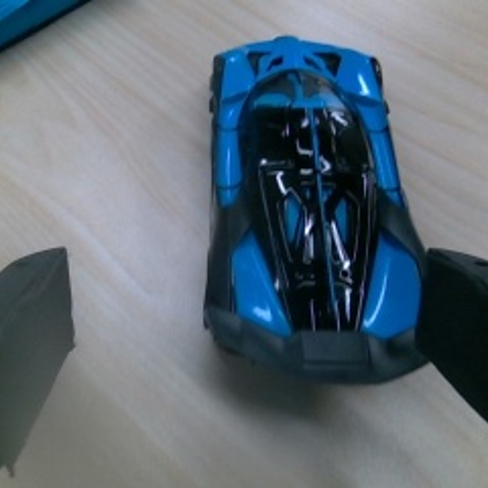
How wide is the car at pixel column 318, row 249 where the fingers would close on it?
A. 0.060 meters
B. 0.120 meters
A
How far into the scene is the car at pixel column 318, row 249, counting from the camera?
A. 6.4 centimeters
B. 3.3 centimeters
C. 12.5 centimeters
C
